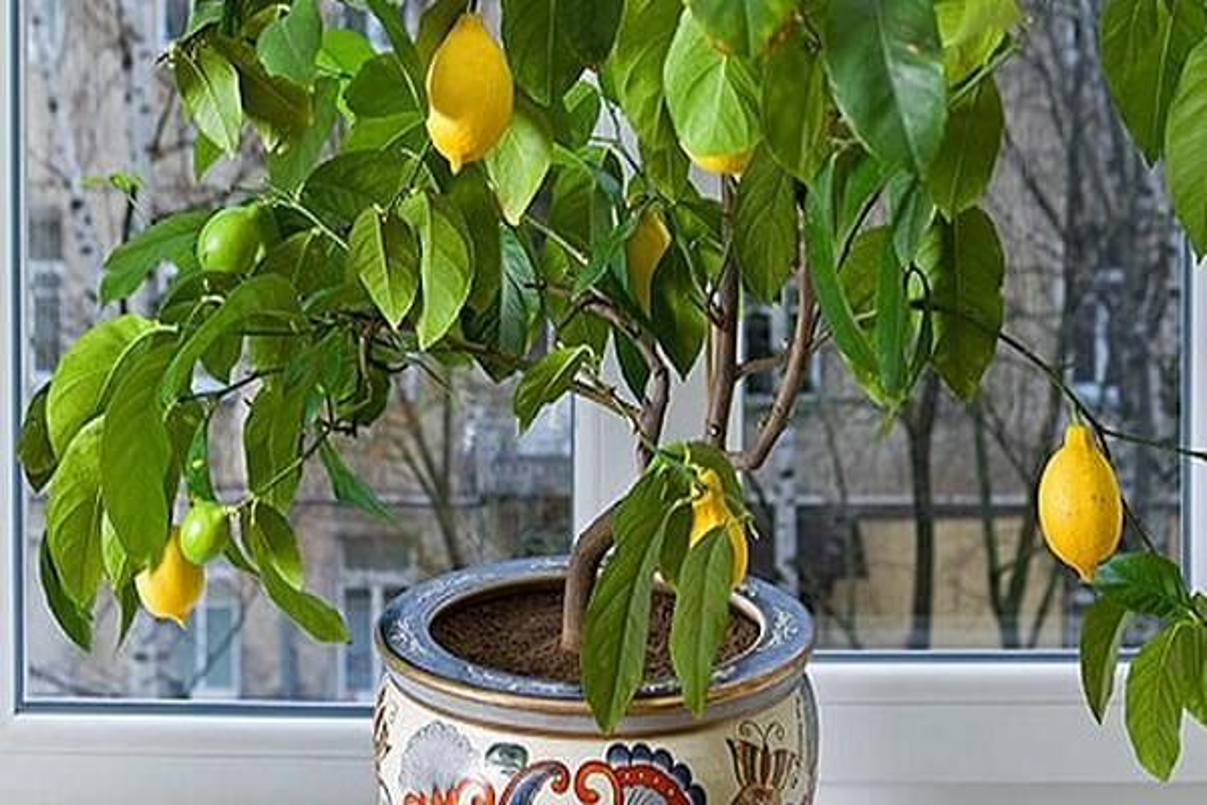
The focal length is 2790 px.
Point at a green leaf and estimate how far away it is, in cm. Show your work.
Position in the image: (624, 604)
Opposite edges: (600, 727), (650, 473)
Apparent size = sqrt((650 - 600)^2 + (727 - 473)^2) = 259 px
True size ≈ 14.7 cm
Distance = focal length * true size / apparent size = 2790 * 14.7 / 259 = 158.4 cm
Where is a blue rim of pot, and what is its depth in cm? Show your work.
Position in the image: (566, 697)
Opposite edges: (377, 636), (811, 649)
Apparent size = sqrt((811 - 377)^2 + (649 - 636)^2) = 434 px
True size ≈ 27.8 cm
Distance = focal length * true size / apparent size = 2790 * 27.8 / 434 = 178.7 cm
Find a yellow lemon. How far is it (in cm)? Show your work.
Position in the image: (467, 93)
Opposite edges: (457, 172), (473, 15)
Apparent size = sqrt((473 - 457)^2 + (172 - 15)^2) = 158 px
True size ≈ 8.5 cm
Distance = focal length * true size / apparent size = 2790 * 8.5 / 158 = 150.1 cm
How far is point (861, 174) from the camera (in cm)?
154.5
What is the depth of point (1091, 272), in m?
2.219
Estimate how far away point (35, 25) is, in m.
2.199
